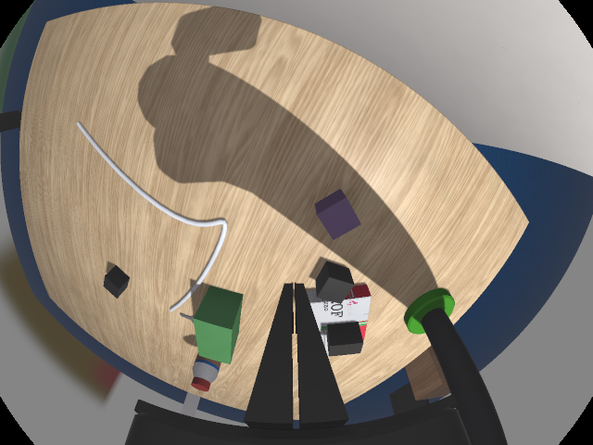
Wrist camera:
- the cube at 336,214 depth: 19 cm.
- lens-to-bottle at 204,373 distance: 26 cm.
- the block at 218,324 z distance from camera: 22 cm.
